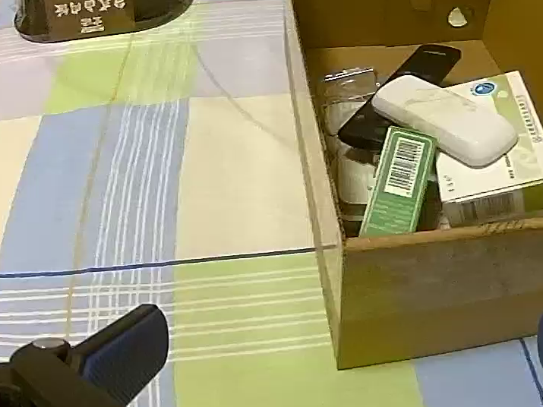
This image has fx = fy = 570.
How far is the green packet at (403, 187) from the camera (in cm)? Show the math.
Physical span ~ 2.9 cm
Opposite edges: (375, 180), (424, 193)
Span in pixels = sqrt((424 - 375)**2 + (193 - 180)**2) = 51 px
Distance from the camera = focal length * physical span / span in pixels = 570 * 2.9 / 51 = 32.4 cm
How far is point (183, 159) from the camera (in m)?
0.443
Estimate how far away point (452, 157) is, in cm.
34.3
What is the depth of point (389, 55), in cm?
55.3
